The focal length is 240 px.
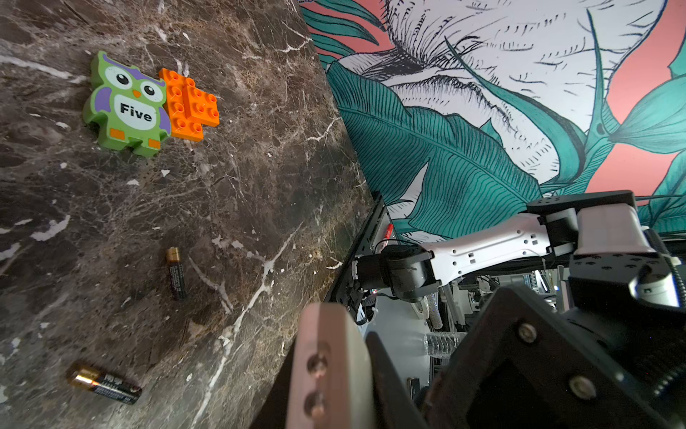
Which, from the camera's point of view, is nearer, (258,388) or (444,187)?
(258,388)

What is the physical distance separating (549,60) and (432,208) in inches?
15.11

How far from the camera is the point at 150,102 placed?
213mm

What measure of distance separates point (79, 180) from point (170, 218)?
2.59 inches

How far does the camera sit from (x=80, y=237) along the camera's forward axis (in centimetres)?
17.1

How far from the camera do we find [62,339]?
155mm

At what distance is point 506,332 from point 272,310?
25.9 centimetres

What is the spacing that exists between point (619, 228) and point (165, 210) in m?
0.494

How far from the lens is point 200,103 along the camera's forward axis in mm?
251

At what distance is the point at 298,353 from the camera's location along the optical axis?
63 millimetres

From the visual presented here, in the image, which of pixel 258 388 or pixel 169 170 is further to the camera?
pixel 258 388

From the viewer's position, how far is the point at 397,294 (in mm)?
411

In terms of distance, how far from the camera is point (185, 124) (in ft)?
0.792

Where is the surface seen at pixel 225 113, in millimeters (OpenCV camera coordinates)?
(-140, -110, 305)

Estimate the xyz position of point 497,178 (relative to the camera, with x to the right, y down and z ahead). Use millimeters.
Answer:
(408, -68, 606)

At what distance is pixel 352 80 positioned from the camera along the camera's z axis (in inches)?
25.07

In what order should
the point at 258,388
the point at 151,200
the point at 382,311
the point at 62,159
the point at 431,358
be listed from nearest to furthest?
the point at 62,159 → the point at 151,200 → the point at 258,388 → the point at 382,311 → the point at 431,358

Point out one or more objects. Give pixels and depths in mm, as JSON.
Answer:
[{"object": "batteries", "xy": [175, 272], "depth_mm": 211}]
